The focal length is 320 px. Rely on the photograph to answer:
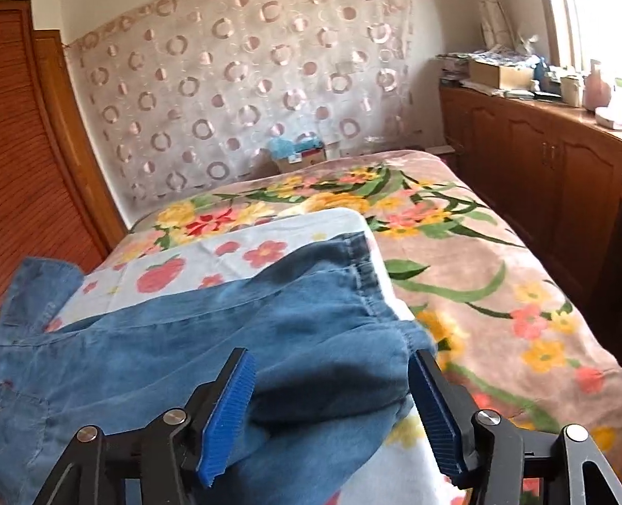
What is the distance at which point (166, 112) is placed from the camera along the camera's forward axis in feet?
6.514

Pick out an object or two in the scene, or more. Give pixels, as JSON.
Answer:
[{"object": "bed", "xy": [515, 294]}, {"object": "pinkish floral blanket", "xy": [479, 273]}]

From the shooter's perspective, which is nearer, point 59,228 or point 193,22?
point 59,228

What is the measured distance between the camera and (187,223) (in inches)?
49.96

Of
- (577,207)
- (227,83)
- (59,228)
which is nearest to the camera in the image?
(577,207)

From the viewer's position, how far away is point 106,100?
6.248ft

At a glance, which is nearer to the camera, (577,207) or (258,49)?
(577,207)

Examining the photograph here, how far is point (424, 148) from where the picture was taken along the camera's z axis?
2059 millimetres

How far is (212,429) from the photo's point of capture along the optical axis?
0.076 metres

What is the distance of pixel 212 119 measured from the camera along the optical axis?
2029 millimetres

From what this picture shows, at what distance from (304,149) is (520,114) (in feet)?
4.155

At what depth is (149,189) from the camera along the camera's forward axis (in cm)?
226.2

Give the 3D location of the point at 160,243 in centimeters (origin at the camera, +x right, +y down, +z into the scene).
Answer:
(-56.8, -4.5, 117.2)

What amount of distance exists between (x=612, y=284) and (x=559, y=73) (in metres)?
1.015

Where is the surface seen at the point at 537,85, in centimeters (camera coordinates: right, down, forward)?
(106.8, -84.6, 119.2)

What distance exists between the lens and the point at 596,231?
0.835 m

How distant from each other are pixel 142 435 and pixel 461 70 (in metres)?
2.092

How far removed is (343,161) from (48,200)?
135.3cm
